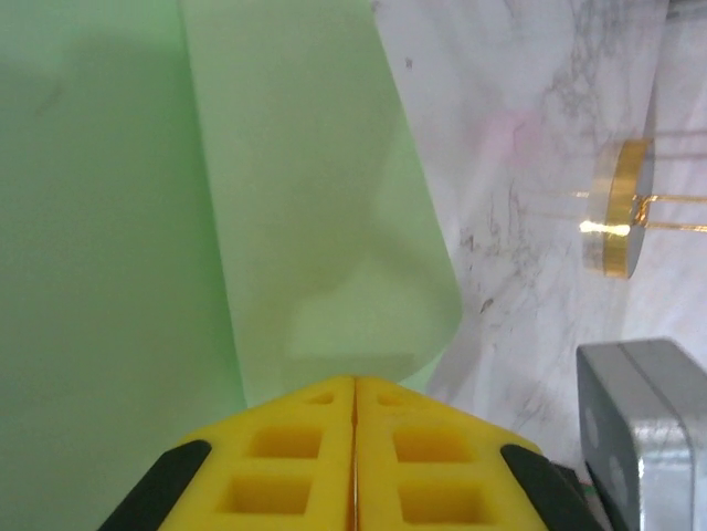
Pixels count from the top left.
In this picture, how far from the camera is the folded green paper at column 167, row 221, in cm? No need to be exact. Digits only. 8
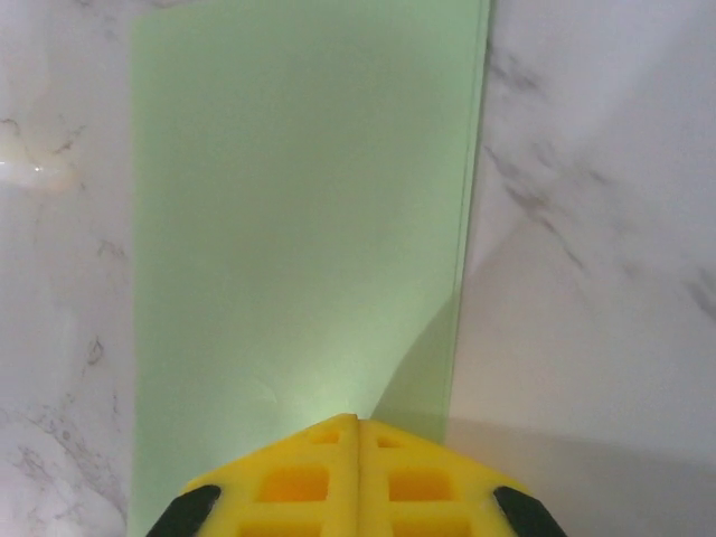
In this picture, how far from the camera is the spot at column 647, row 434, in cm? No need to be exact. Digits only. 7
